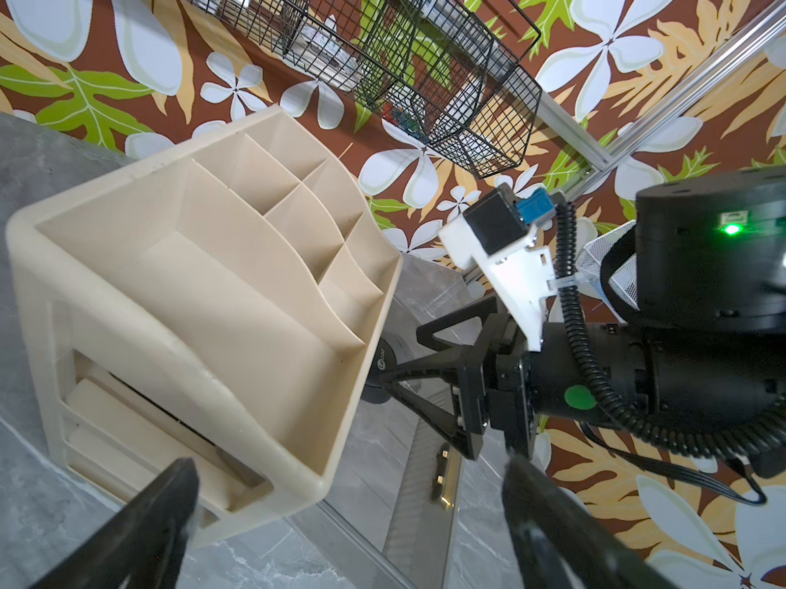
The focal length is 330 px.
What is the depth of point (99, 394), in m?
0.187
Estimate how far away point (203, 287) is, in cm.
19.9
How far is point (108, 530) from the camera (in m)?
0.067
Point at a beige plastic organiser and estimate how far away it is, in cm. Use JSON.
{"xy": [208, 273], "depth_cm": 20.6}
